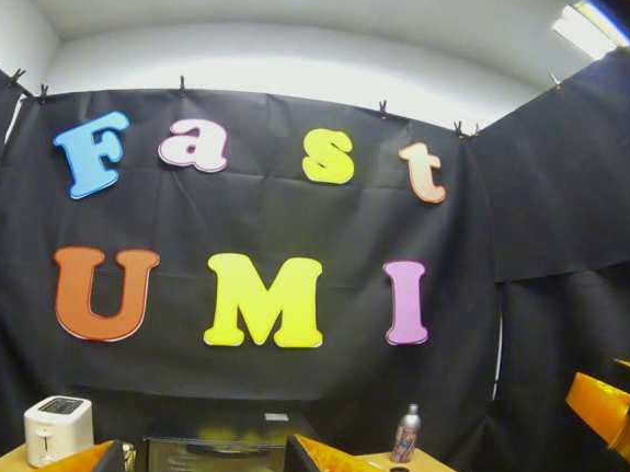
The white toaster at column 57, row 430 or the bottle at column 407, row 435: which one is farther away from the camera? My answer is the bottle.
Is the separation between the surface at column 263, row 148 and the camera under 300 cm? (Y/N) Y
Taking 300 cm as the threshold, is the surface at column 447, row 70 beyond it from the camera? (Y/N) N
